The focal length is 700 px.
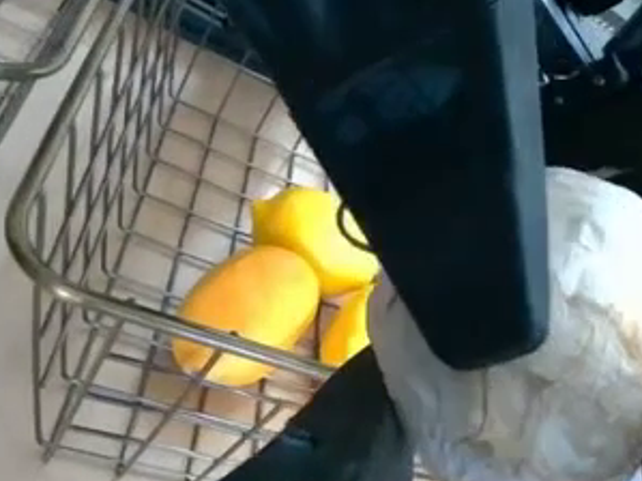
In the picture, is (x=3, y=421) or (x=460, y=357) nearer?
(x=460, y=357)

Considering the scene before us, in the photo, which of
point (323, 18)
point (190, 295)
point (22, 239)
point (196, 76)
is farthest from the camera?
point (196, 76)

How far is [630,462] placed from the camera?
7.9 cm

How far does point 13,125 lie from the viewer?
356mm

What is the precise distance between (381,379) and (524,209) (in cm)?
3.3

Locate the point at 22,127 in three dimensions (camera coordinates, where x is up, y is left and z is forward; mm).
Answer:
(52, 135, 357)

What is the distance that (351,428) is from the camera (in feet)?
0.251

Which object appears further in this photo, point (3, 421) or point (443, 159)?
point (3, 421)

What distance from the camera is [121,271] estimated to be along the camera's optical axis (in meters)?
0.328

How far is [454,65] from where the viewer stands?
6.4 cm

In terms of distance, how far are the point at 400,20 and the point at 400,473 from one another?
5.3 cm

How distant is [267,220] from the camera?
354 mm

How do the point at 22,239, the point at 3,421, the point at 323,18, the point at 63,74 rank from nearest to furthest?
the point at 323,18 → the point at 22,239 → the point at 3,421 → the point at 63,74

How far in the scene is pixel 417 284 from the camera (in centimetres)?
7.3

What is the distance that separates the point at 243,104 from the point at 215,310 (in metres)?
0.188

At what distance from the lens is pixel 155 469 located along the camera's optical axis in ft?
0.907

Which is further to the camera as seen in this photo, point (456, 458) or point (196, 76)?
point (196, 76)

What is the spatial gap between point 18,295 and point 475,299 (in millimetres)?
264

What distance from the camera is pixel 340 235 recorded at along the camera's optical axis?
352mm

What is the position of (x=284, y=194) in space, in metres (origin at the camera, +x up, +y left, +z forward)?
(0.023, 0.016, 0.363)

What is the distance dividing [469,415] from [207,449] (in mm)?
229

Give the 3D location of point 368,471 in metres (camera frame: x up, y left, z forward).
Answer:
(-0.023, -0.005, 0.070)

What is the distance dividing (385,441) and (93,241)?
0.274 metres
